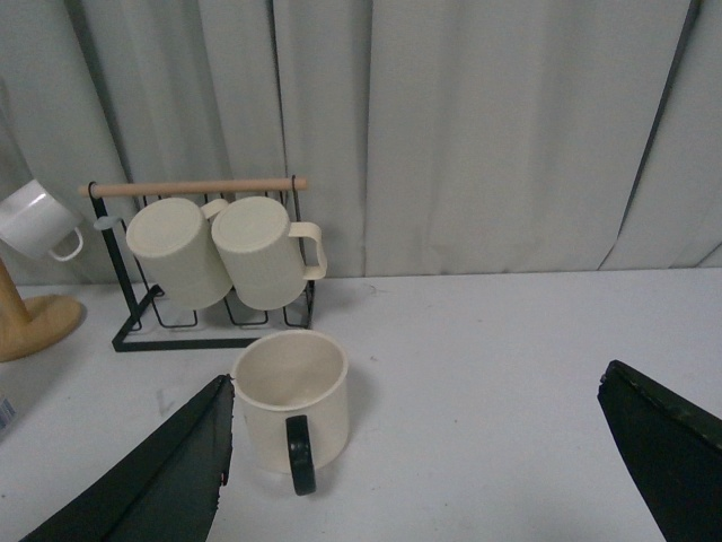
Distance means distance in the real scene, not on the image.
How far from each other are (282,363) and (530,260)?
1.260 feet

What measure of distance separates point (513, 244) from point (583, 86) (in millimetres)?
206

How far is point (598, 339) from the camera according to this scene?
511 mm

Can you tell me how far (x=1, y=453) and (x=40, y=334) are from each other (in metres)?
0.172

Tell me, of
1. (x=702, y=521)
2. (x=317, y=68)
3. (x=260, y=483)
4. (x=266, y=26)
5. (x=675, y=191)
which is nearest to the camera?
(x=702, y=521)

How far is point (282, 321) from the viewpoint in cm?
54.0

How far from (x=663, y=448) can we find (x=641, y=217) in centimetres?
58.6

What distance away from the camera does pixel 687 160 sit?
522mm

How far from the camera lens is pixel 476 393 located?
0.444 metres

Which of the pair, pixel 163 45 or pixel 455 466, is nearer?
pixel 455 466

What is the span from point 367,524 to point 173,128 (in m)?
0.439

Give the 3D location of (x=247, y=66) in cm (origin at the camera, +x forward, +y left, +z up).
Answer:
(45.7, 11.7, 21.5)

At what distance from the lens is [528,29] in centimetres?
45.0

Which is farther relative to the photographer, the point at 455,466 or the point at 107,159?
the point at 107,159

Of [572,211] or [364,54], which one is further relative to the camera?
[572,211]

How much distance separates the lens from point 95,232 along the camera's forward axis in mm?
579

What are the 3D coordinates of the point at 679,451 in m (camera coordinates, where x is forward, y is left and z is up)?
(0.078, -0.056, -0.031)

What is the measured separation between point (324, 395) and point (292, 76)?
0.327m

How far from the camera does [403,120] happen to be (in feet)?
1.622

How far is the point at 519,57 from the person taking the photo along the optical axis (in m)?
0.464

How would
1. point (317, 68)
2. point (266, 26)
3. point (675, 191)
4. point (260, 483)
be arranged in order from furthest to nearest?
point (675, 191), point (317, 68), point (266, 26), point (260, 483)

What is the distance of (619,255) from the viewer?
613mm

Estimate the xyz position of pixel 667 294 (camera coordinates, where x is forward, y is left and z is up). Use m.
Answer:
(0.584, -0.401, -0.023)
